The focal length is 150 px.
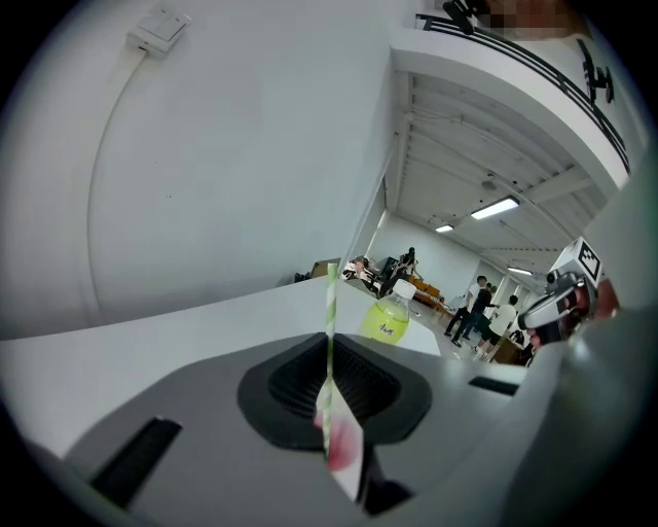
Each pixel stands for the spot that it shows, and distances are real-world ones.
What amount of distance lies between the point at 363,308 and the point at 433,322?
13.621ft

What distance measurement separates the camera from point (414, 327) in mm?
575

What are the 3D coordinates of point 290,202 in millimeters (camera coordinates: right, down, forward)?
(-151, -234, 570)

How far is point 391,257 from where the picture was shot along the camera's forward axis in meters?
4.781

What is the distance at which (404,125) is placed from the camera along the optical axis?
131.7cm

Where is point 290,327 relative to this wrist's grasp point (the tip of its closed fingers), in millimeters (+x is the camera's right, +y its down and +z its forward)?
(-102, 104, 242)

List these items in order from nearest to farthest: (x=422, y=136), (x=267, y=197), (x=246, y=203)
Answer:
(x=246, y=203) < (x=267, y=197) < (x=422, y=136)

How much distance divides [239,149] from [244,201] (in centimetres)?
13.9

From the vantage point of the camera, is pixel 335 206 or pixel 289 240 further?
pixel 335 206

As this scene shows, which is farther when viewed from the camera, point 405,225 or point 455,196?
point 405,225

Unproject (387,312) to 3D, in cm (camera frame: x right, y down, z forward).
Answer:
(8.1, 7.0, 20.6)

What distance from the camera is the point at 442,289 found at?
14.479 ft

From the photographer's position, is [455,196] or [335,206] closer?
[335,206]

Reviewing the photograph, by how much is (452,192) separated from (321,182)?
3.171 metres

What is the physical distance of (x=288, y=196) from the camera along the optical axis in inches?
21.39

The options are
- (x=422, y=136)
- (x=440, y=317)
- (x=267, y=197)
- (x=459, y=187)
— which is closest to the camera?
(x=267, y=197)

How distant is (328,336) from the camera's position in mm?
106

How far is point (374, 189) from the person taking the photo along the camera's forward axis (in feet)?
5.479

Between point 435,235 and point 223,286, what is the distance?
5.586m

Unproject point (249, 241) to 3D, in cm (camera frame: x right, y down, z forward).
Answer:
(-26.2, -6.9, 47.4)

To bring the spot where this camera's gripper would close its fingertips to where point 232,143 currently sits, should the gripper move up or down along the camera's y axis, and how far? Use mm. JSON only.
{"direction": "up", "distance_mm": 333}

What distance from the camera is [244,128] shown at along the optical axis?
276 mm

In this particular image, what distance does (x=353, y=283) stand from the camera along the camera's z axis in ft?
5.282

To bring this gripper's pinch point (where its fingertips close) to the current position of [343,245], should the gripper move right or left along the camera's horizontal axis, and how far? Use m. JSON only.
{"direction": "right", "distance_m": 0.138}

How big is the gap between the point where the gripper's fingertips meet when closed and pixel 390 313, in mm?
124

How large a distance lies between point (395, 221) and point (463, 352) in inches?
159.25

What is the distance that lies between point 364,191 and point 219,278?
4.605 ft
